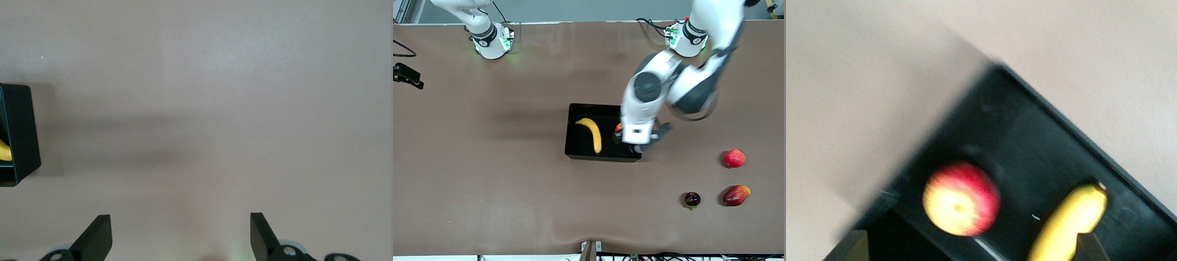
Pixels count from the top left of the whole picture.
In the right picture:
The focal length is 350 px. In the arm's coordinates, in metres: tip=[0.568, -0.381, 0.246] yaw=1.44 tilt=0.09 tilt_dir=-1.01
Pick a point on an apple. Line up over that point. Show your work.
Apple: pixel (962, 199)
Spot straight below the gripper: (1000, 139)
Offset right in the image ≈ -0.037 m
Offset up in the image ≈ -0.049 m
Image right, in the arm's axes = (cos(yaw), sin(yaw)) = (cos(1.44), sin(1.44)) = (0.130, 0.991)
Image up, in the arm's axes = (-sin(yaw), cos(yaw)) = (-0.991, 0.130)
Move = offset right × image right + offset up × image up = -0.037 × (0.130, 0.991) + (-0.049) × (-0.991, 0.130) = (0.044, -0.043) m
Target = tip + move = (0.568, -0.381) + (0.044, -0.043) = (0.612, -0.424) m
Length of the move = √(0.044² + (-0.043)²) = 0.062 m
Lined up to begin with (within 0.02 m)? 0.062 ≥ 0.02, so no
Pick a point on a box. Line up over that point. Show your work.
Box: pixel (1037, 137)
Spot straight below the gripper: (1000, 139)
Offset right in the image ≈ 0.042 m
Offset up in the image ≈ 0.003 m
Image right, in the arm's axes = (cos(yaw), sin(yaw)) = (cos(1.44), sin(1.44)) = (0.130, 0.991)
Image up, in the arm's axes = (-sin(yaw), cos(yaw)) = (-0.991, 0.130)
Move = offset right × image right + offset up × image up = 0.042 × (0.130, 0.991) + 0.003 × (-0.991, 0.130) = (0.002, 0.042) m
Target = tip + move = (0.568, -0.381) + (0.002, 0.042) = (0.570, -0.339) m
Length of the move = √(0.002² + 0.042²) = 0.042 m
Lined up to begin with (within 0.02 m)? 0.042 ≥ 0.02, so no
